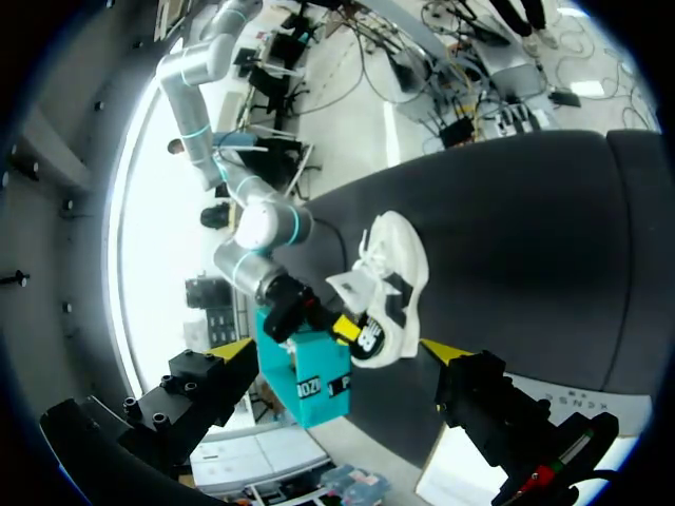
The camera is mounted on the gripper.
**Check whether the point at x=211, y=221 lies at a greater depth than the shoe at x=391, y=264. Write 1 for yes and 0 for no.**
1

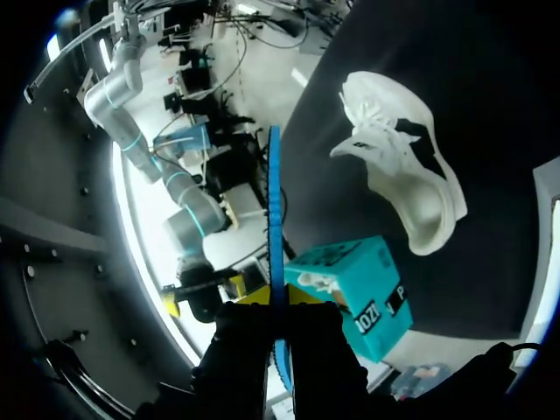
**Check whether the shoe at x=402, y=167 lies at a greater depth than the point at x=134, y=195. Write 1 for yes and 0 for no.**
0

